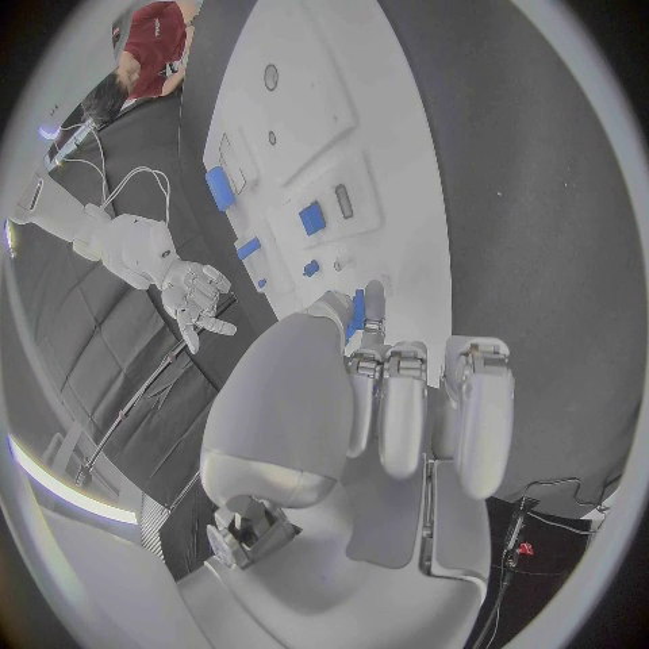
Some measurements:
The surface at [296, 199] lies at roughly 7.0 in from the camera.
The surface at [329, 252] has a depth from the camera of 8.0 in.
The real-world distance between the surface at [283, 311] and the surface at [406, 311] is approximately 11.2 in.
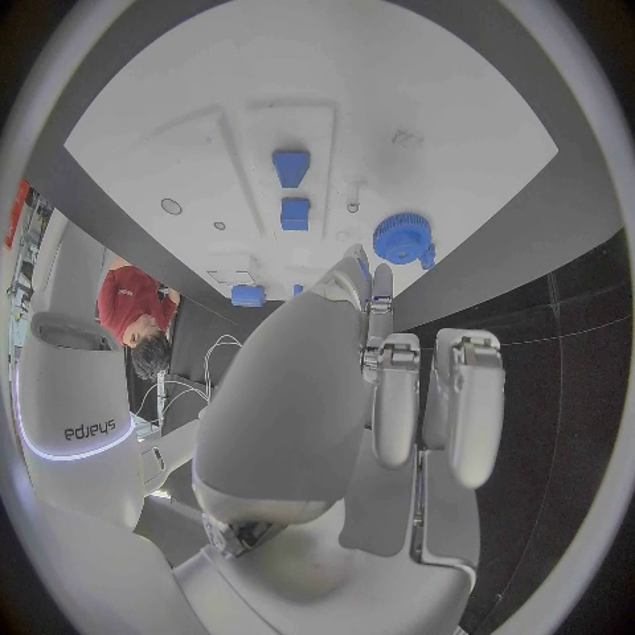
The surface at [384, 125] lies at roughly 3.1 in from the camera.
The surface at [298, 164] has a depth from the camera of 3.7 in.
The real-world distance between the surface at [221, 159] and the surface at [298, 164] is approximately 2.2 in.
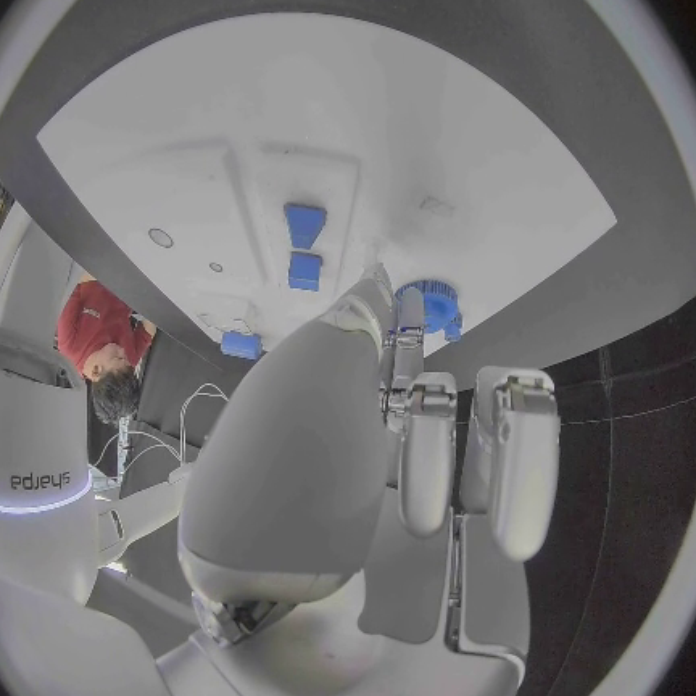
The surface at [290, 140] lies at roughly 3.3 in from the camera.
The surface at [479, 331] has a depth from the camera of 9.0 in.
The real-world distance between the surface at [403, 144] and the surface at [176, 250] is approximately 7.0 in.
